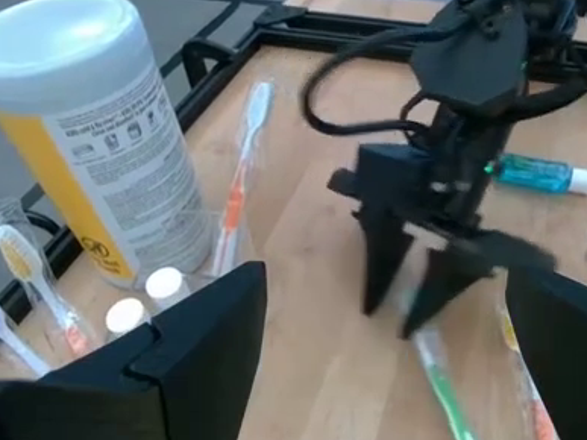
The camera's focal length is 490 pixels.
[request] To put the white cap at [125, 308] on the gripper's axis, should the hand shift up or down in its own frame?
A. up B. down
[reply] B. down
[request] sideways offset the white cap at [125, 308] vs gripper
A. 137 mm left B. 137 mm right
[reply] A. 137 mm left
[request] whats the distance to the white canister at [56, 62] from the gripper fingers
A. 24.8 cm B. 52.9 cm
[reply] A. 24.8 cm
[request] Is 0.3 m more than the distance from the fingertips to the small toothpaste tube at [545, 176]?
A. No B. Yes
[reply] A. No
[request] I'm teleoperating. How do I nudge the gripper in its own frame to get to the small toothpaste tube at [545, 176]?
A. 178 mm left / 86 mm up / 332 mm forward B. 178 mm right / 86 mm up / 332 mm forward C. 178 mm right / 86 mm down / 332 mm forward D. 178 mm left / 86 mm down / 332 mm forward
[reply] C. 178 mm right / 86 mm down / 332 mm forward
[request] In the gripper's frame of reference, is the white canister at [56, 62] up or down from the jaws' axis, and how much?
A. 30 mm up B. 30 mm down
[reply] A. 30 mm up
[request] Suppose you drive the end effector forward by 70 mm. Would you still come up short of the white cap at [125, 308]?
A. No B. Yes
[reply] B. Yes
